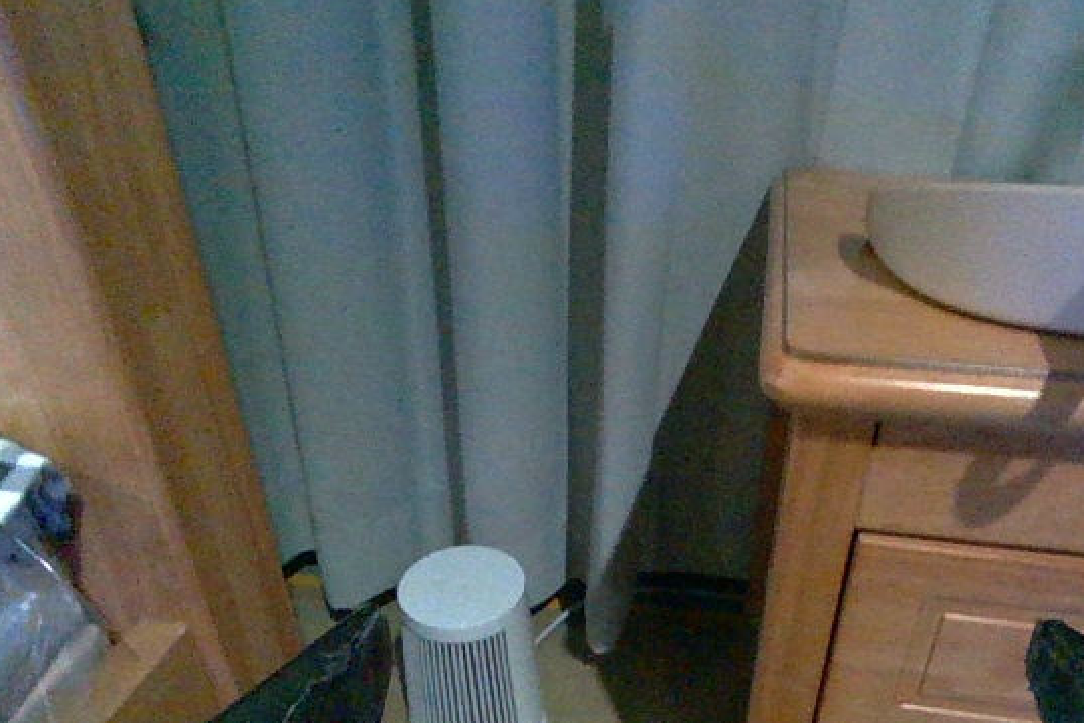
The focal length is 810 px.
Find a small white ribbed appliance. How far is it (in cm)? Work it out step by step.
Pixel: (470, 663)
Edges: (404, 675), (533, 655)
Span in pixels = √((533 - 404)² + (675 - 655)²) = 131 px
Real span ≈ 12.3 cm
Depth = focal length × real span / span in pixels = 810 × 12.3 / 131 = 76.1 cm
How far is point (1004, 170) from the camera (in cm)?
61.9
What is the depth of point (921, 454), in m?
0.369
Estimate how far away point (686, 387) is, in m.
0.778
